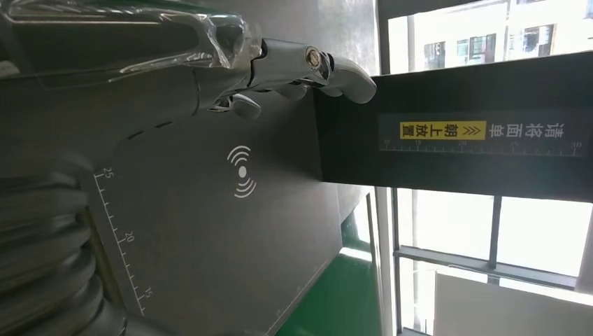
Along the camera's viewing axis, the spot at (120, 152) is 18.1 cm out.
